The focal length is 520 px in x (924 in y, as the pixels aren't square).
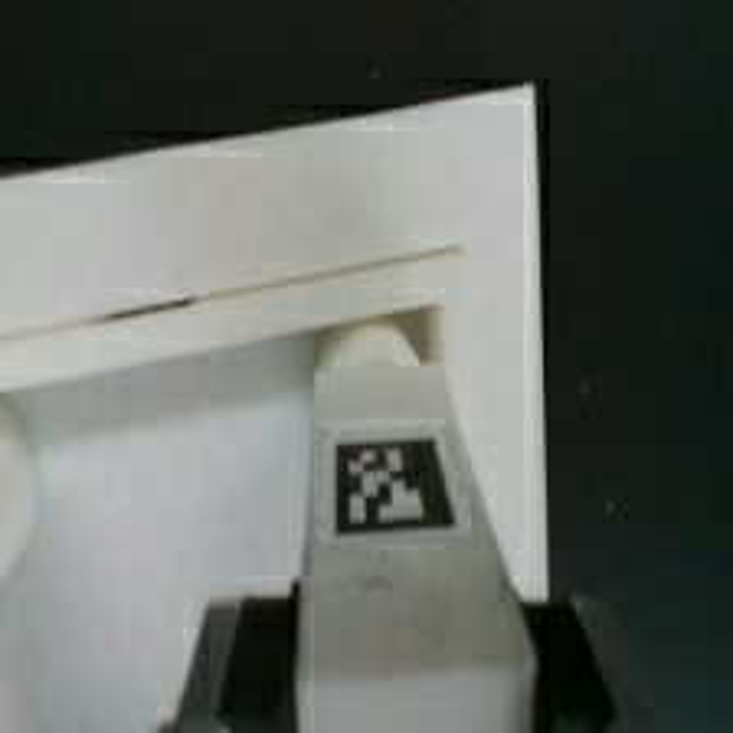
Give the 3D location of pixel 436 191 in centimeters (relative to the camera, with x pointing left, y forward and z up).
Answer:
(-1.7, 13.2, 2.4)

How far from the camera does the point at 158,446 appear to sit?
0.157 m

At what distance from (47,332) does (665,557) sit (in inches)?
7.71

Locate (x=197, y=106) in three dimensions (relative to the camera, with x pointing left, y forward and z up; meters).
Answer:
(0.050, 0.149, 0.041)

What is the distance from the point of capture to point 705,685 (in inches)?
7.51

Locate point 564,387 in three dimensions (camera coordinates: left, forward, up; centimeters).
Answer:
(-6.4, 17.1, -0.5)

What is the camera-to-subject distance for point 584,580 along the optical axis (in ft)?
0.592

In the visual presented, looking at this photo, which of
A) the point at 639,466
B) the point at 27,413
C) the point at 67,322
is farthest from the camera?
the point at 639,466

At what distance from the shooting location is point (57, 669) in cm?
16.1

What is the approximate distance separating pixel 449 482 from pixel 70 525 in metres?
0.126

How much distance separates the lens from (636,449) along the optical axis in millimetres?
177

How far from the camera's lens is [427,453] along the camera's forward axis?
9.2cm

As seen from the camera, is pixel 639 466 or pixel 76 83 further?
pixel 639 466

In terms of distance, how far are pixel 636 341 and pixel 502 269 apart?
6.6cm

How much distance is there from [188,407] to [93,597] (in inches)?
1.76

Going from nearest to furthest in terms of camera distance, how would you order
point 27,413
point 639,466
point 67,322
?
point 67,322 → point 27,413 → point 639,466

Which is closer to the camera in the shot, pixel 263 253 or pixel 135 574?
pixel 263 253

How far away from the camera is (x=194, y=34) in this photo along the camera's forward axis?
14.7 cm

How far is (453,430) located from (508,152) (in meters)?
0.056

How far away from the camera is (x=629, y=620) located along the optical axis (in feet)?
0.604

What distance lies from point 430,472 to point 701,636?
0.155 meters

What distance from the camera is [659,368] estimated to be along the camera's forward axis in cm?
17.5

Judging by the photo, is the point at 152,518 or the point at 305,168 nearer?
the point at 305,168
